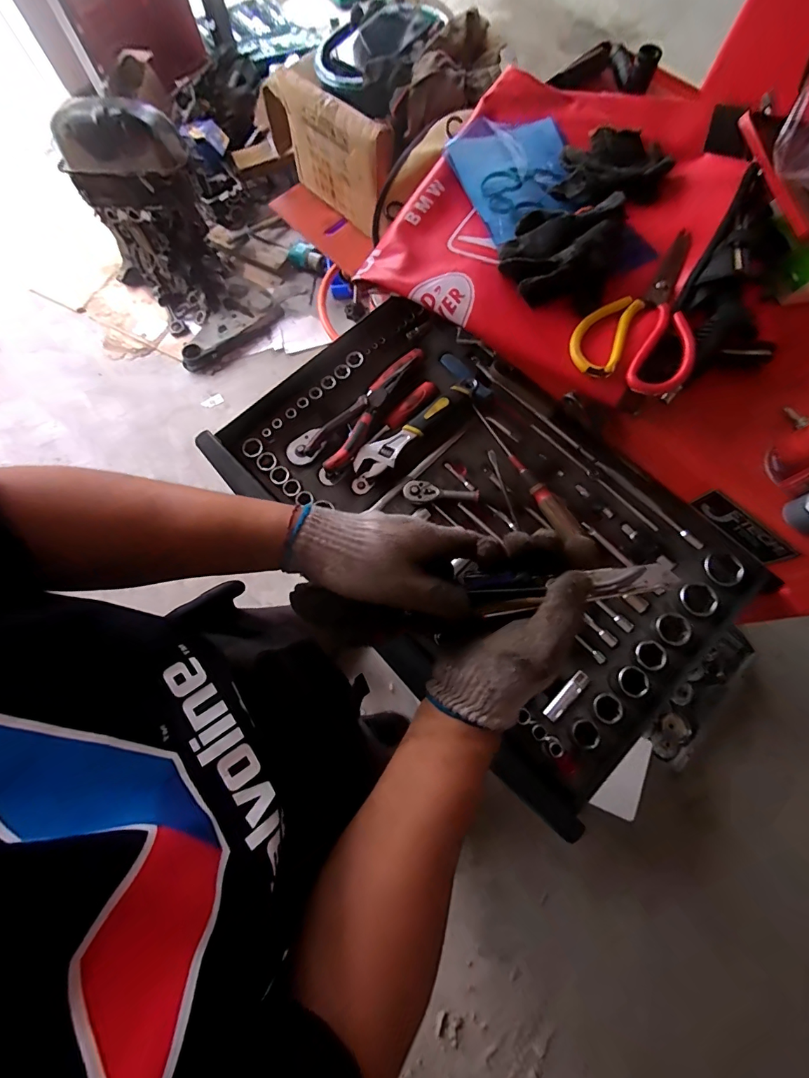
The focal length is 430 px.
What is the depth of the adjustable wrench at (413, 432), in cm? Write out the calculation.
Edges: (355, 471), (477, 389)
True size across the line of sight: about 18.8 cm
Size in the image = sqrt((477 - 355)^2 + (471 - 389)^2) = 147 px
Distance from the camera = focal length * true size / size in the image = 430 * 18.8 / 147 = 55.0 cm
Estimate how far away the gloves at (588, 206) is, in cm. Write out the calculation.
Edges: (638, 132), (528, 305)
True size across the line of sight: about 22.3 cm
Size in the image = sqrt((638 - 528)^2 + (305 - 132)^2) = 205 px
Distance from the camera = focal length * true size / size in the image = 430 * 22.3 / 205 = 46.8 cm
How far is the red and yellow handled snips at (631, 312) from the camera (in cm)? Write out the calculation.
Edges: (568, 353), (690, 245)
True size across the line of sight: about 16.9 cm
Size in the image = sqrt((690 - 568)^2 + (353 - 245)^2) = 163 px
Distance from the camera = focal length * true size / size in the image = 430 * 16.9 / 163 = 44.6 cm
